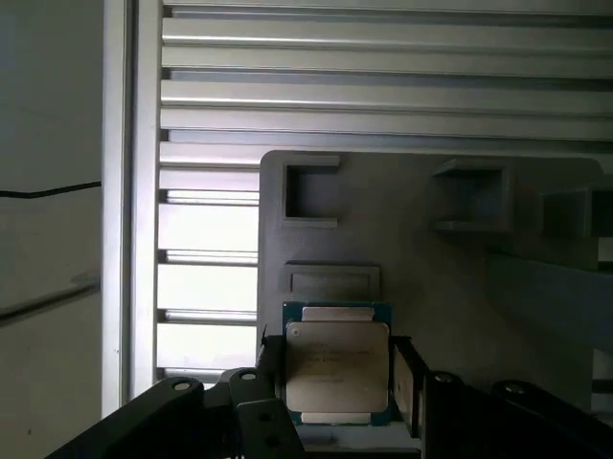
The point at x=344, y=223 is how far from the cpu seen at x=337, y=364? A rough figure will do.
It's about 10 cm.
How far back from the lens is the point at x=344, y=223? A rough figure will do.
Around 24 cm.
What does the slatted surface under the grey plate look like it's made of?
Silvery metal, likely aluminium
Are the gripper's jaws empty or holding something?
Holding something
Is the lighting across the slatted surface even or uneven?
Uneven
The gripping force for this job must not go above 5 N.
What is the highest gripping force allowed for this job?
The highest gripping force allowed is 5 N.
